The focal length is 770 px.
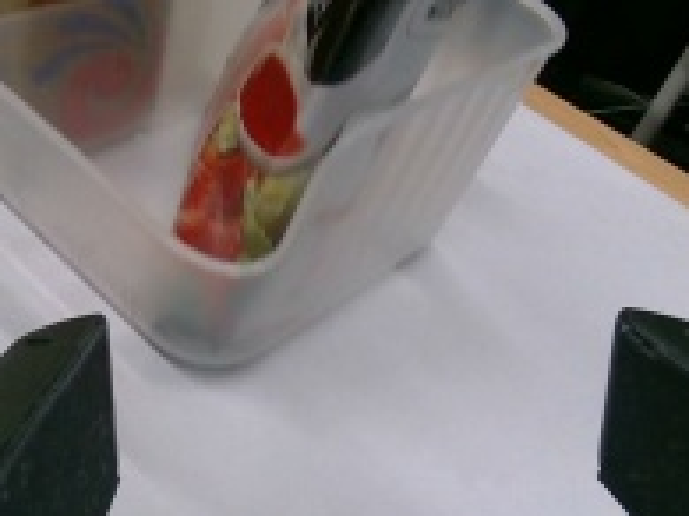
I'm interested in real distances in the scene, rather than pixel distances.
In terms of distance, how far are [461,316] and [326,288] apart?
64 mm

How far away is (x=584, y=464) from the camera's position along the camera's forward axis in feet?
0.789

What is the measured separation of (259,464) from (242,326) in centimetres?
3.8

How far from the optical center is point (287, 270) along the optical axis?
0.198 meters

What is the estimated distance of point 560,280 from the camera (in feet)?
1.010

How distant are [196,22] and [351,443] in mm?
162

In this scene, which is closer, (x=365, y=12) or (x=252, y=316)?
(x=365, y=12)

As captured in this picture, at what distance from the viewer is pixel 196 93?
1.009ft

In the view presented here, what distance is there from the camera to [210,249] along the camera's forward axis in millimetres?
202

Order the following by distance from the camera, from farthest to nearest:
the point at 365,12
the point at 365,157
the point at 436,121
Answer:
the point at 436,121 > the point at 365,157 > the point at 365,12

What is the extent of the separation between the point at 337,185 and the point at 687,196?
0.310 meters

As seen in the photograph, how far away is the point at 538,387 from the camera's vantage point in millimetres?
261

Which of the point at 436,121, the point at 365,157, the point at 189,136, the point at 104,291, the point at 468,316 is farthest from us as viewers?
the point at 189,136

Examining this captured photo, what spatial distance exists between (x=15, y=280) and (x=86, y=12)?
0.086 metres

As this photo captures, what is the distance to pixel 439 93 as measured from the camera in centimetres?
19.0

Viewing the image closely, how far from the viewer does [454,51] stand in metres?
0.275

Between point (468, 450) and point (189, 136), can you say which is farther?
point (189, 136)

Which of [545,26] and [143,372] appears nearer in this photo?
[143,372]

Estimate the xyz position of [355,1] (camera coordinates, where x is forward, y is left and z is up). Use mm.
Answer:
(151, -2, 49)

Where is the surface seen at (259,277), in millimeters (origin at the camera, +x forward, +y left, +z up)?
(188, 21, -5)

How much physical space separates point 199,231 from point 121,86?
0.299 feet

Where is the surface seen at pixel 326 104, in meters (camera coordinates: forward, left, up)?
(0.160, 0.004, 0.031)

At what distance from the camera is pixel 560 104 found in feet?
1.548
